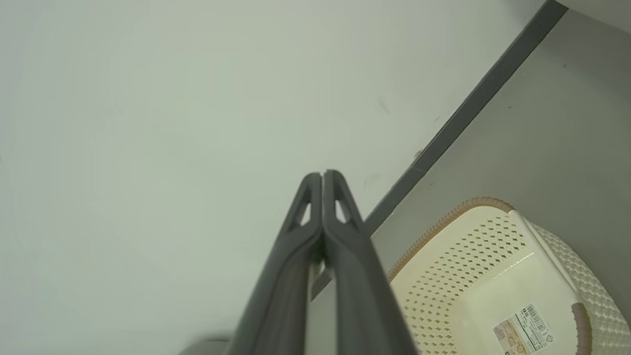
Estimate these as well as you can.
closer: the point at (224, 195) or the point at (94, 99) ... The point at (94, 99)
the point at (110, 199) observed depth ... 701 mm
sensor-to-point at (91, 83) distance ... 516 mm
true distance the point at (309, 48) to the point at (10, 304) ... 1141 mm
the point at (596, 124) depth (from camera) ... 449 mm
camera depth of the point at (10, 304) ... 936 mm
